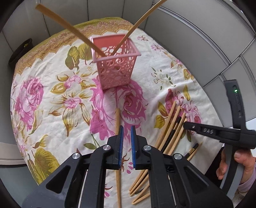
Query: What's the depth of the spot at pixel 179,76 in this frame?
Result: 278 mm.
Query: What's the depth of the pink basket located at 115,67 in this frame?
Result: 165 mm.
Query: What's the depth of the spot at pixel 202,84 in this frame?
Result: 601 mm.
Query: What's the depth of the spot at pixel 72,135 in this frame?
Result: 178 mm.
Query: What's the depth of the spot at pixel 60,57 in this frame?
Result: 240 mm.
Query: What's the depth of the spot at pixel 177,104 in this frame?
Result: 240 mm.
